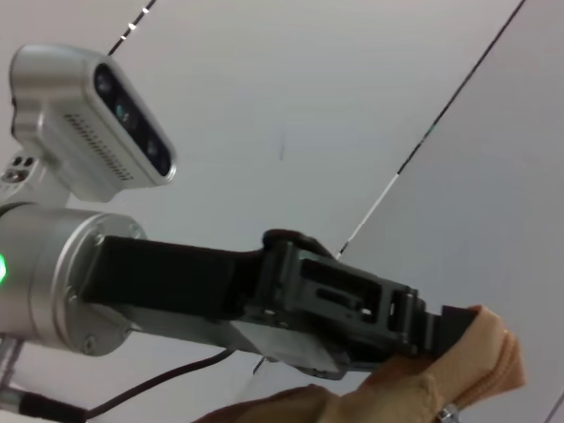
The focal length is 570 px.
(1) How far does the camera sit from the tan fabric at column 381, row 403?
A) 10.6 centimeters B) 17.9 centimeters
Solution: B)
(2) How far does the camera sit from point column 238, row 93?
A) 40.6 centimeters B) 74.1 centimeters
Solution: B)
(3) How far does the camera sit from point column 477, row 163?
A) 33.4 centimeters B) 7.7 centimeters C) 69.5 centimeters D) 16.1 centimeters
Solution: C)
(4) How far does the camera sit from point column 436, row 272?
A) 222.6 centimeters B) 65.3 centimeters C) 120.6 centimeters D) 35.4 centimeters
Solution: B)
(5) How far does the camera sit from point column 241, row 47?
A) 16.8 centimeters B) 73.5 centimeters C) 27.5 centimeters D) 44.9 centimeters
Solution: B)
